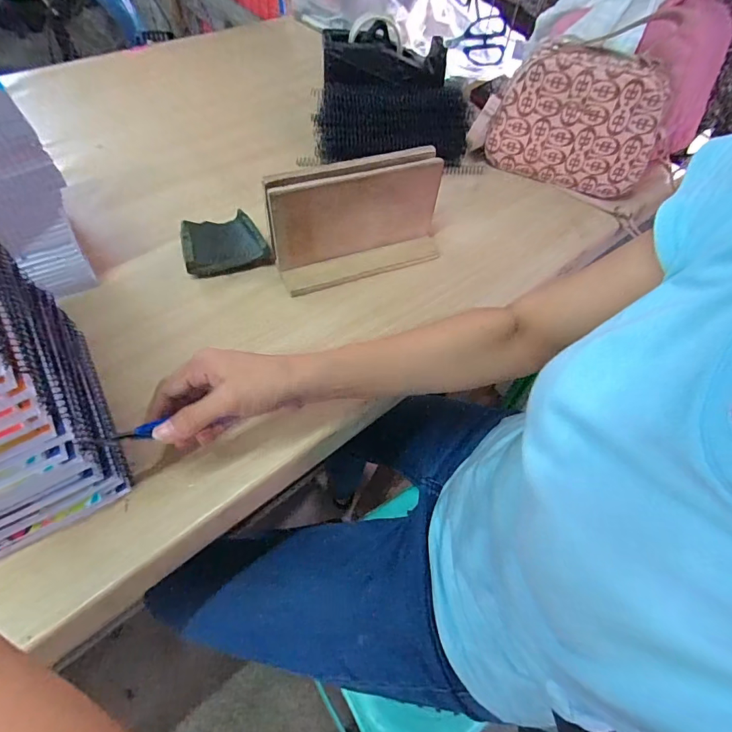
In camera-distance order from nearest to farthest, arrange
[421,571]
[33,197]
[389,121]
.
[33,197] < [421,571] < [389,121]

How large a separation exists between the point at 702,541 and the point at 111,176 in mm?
716

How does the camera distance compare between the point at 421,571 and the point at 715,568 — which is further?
the point at 421,571

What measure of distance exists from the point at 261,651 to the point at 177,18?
216.9 cm

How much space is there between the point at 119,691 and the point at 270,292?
102.9cm

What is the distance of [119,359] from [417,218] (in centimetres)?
36.6

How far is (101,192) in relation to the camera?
1.853ft

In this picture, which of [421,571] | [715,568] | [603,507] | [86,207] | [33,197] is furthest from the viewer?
[86,207]

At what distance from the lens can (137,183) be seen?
582mm

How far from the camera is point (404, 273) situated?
0.526 m

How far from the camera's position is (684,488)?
0.194 meters

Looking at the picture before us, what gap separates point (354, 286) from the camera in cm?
50.2

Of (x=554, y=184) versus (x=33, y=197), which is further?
(x=554, y=184)

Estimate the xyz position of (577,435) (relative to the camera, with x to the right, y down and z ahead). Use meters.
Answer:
(0.119, 0.039, 0.242)

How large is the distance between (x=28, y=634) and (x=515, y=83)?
0.792 metres

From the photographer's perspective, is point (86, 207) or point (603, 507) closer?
point (603, 507)

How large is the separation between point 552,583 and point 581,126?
615mm

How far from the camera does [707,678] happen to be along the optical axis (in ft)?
0.495

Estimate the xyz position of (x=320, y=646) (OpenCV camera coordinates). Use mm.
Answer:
(-48, 294, 450)

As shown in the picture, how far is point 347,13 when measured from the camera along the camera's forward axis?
2.920 feet

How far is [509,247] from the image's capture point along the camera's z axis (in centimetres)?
57.3

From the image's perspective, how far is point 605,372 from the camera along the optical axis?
248mm

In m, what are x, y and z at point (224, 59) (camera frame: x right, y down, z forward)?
(-0.273, -0.592, 0.829)
